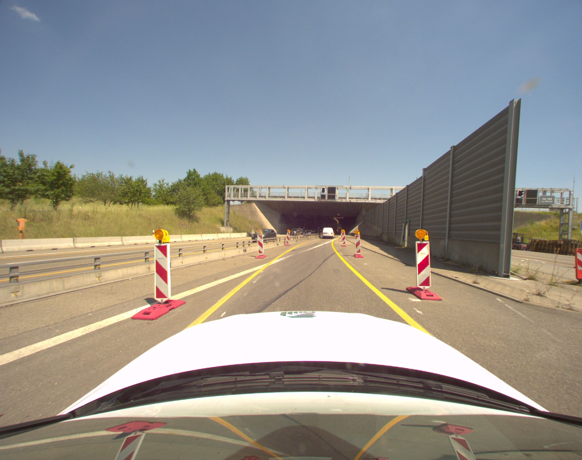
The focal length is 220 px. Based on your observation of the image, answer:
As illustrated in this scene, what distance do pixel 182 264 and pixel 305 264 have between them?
5.11 m

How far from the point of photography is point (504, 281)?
6.45 meters

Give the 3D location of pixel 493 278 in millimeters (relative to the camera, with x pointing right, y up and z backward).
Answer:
(6355, -1561, -6978)

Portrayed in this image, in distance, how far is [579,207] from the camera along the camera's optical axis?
103 feet

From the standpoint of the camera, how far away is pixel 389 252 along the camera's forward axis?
13.4 meters

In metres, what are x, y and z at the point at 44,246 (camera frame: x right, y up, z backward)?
(-17.75, -1.23, -15.42)

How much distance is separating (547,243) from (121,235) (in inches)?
2125

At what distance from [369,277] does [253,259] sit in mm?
6566

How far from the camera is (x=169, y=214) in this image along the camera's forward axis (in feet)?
110

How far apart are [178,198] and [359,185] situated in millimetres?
29979

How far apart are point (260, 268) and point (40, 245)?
1783 centimetres

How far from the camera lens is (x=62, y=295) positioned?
5128mm

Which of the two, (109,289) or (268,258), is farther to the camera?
(268,258)

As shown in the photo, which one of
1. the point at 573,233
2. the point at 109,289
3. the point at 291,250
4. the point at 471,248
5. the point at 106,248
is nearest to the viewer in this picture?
the point at 109,289

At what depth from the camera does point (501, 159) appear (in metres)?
7.66

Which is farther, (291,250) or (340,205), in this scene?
(340,205)

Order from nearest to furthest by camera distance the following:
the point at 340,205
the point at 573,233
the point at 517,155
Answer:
the point at 517,155 → the point at 573,233 → the point at 340,205

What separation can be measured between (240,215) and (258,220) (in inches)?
200

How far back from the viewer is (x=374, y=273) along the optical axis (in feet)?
25.1

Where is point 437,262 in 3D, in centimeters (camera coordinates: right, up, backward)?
(668, -154, -1021)

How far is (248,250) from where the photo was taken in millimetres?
14299

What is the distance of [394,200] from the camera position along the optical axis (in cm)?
2443

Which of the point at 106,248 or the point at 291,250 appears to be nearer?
the point at 291,250
